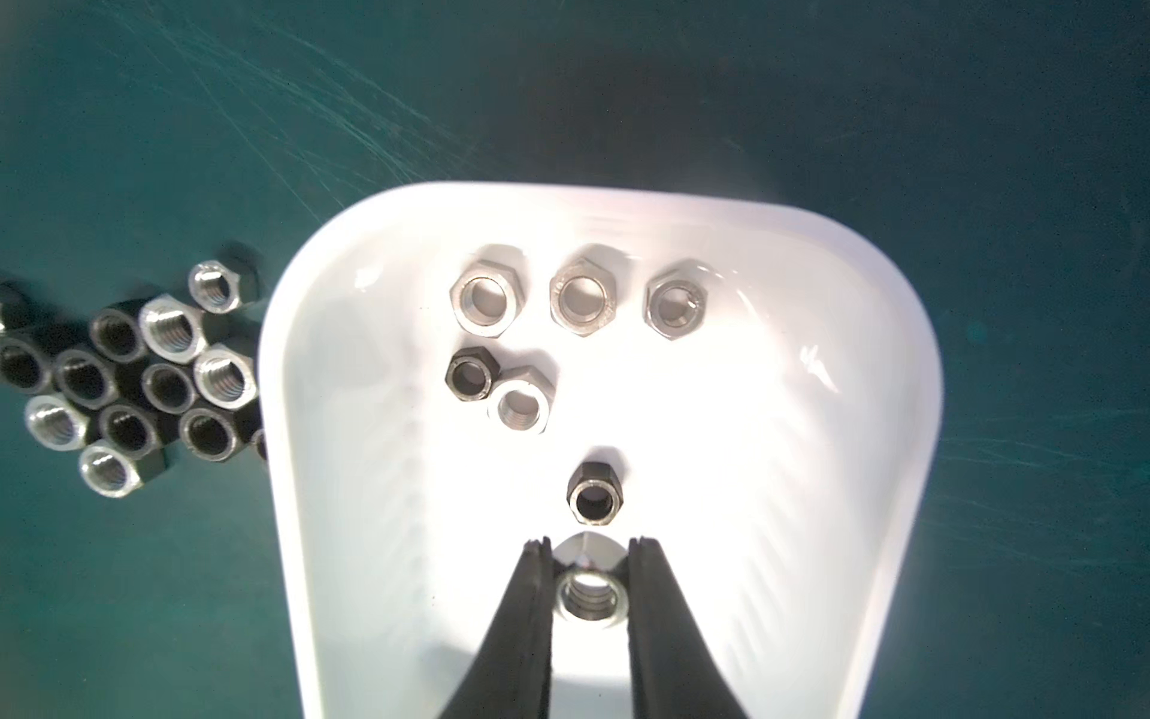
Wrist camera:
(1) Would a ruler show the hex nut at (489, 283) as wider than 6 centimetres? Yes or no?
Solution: No
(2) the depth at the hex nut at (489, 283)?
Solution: It's about 0.147 metres away.
